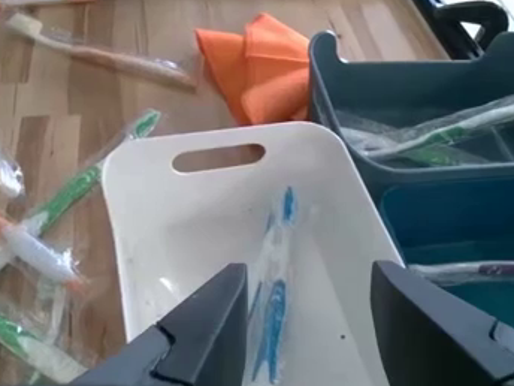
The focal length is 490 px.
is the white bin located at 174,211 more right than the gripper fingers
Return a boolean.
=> false
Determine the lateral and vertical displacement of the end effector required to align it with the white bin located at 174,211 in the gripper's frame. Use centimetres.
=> left 7.4 cm and down 6.4 cm
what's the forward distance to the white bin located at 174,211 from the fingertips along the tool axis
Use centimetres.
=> about 19.4 cm
